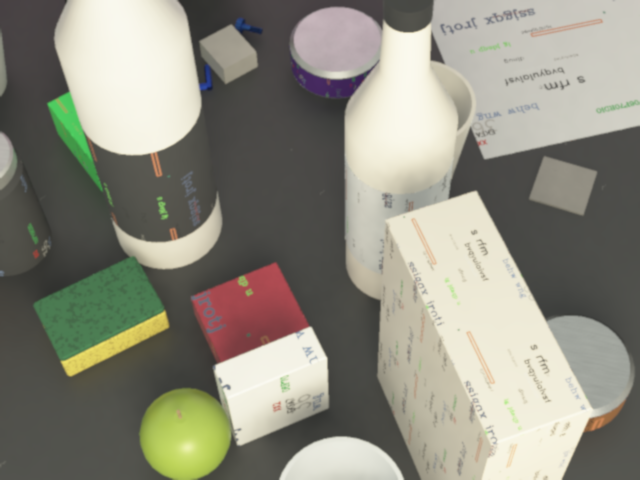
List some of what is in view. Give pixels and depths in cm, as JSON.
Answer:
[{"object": "bottle", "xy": [395, 139], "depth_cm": 72.4}, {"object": "tile", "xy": [563, 185], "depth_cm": 94.4}]

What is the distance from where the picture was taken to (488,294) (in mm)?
640

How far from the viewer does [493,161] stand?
961mm

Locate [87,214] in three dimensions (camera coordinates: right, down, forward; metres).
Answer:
(-0.196, -0.021, 0.942)

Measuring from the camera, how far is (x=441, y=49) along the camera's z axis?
1.031m

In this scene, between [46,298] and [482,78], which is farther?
[482,78]

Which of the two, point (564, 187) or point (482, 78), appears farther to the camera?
point (482, 78)

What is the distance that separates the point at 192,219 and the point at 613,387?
1.114 feet

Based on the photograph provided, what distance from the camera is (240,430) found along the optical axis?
80.6 centimetres

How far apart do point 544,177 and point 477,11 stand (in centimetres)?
19.9

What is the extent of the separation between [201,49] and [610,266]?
413mm

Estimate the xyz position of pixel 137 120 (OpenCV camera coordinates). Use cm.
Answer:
(-12.2, -8.0, 74.9)

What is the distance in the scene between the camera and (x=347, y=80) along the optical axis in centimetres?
97.8

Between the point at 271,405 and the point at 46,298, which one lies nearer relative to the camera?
the point at 271,405

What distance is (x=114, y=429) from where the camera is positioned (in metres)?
0.837

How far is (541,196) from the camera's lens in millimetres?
938

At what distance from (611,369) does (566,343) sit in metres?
0.037

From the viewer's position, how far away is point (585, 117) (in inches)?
38.76
